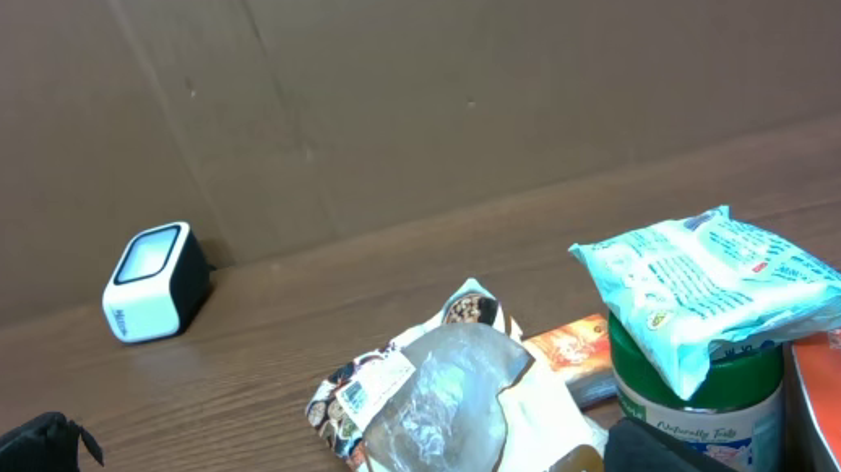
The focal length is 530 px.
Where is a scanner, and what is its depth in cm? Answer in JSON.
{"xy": [155, 279], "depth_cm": 56.5}
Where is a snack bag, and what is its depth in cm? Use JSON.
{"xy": [479, 422], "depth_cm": 26.1}
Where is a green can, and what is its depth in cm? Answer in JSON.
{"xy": [742, 385], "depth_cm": 18.8}
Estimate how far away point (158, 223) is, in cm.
70.0
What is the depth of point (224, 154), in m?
0.640
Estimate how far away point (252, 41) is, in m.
0.572
